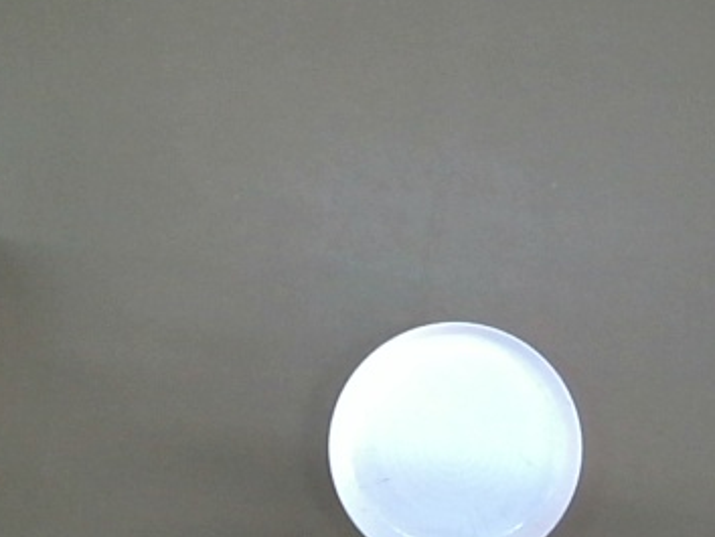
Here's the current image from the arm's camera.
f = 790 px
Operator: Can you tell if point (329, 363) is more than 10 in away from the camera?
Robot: yes
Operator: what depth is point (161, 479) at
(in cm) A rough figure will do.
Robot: ~60 cm
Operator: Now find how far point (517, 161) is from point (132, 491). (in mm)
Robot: ~386 mm
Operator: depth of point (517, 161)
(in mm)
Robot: ~589 mm
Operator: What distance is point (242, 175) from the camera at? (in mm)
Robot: ~609 mm
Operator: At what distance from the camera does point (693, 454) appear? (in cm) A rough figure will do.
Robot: ~56 cm
